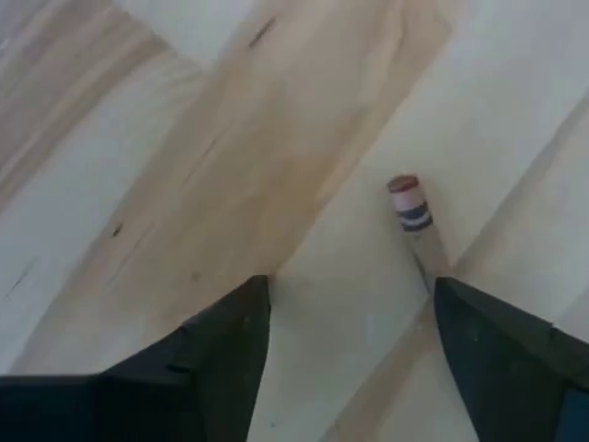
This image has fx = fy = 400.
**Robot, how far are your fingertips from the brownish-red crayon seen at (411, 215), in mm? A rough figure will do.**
27 millimetres.

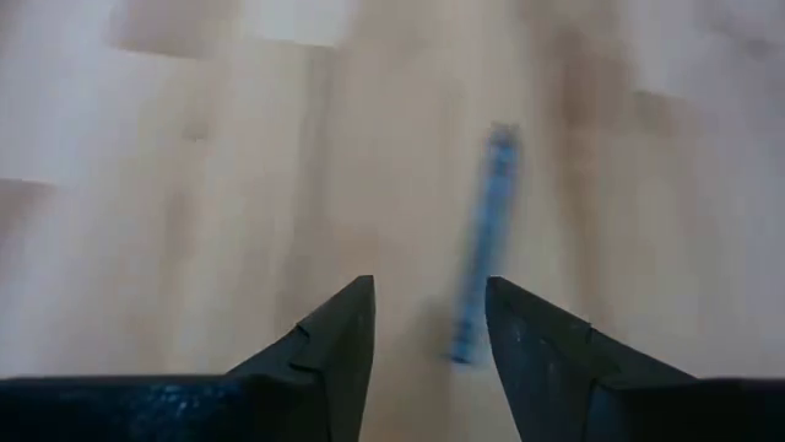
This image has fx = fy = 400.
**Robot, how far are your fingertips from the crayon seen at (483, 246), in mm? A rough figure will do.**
40 millimetres.

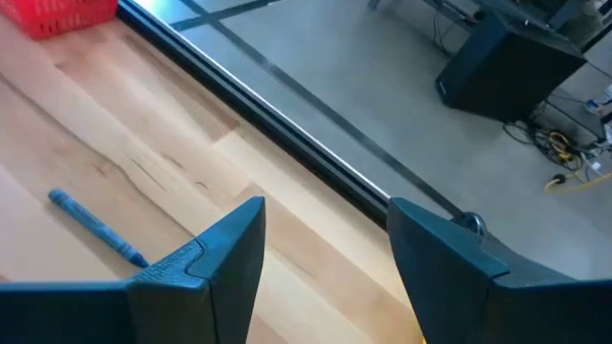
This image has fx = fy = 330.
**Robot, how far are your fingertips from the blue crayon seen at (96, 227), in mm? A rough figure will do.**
207 millimetres.

